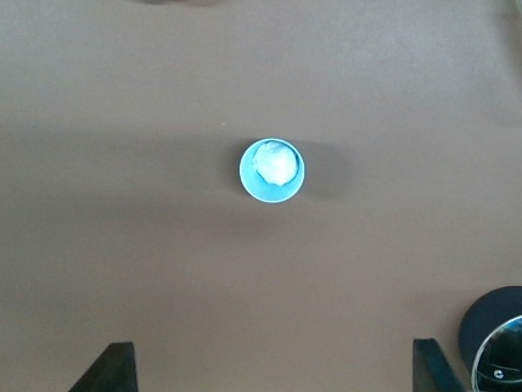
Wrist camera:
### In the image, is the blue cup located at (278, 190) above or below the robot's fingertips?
above

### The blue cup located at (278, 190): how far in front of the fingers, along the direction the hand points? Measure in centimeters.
43.8cm

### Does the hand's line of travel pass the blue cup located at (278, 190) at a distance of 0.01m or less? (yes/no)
no

